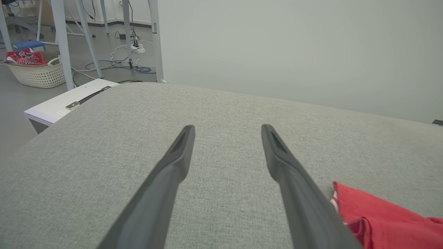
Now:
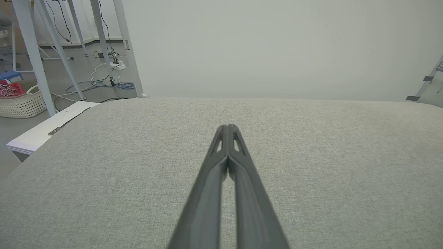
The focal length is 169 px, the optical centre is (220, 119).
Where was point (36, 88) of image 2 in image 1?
[57, 61]
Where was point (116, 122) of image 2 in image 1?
[140, 104]
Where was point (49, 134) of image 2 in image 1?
[66, 107]
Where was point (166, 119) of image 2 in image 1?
[192, 108]
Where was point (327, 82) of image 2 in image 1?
[355, 93]
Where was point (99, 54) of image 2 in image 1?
[120, 35]
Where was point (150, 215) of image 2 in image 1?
[175, 208]
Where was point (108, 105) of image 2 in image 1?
[132, 87]
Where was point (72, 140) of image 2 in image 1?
[95, 117]
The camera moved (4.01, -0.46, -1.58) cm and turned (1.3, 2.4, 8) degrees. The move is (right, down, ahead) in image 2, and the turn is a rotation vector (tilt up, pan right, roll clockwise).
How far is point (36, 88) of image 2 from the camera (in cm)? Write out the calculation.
Same point in image 1: (57, 61)
Lens distortion: too large to triangulate
Depth: about 97.1 cm
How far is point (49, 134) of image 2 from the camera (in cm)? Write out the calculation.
Same point in image 1: (66, 107)
Lens distortion: too large to triangulate
Depth: about 59.5 cm
